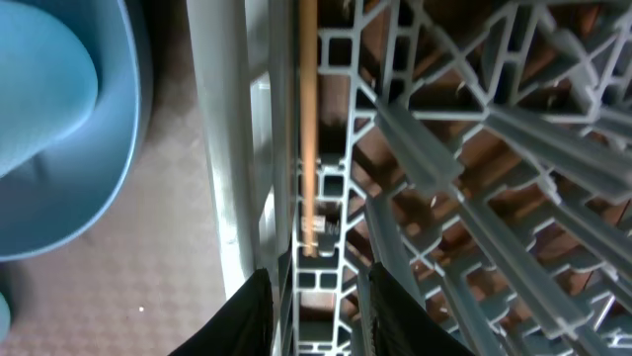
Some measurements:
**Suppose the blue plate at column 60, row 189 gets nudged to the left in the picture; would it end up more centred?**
no

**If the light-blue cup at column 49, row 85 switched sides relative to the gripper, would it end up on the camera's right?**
yes

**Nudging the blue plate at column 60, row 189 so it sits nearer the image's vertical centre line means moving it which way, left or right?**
right

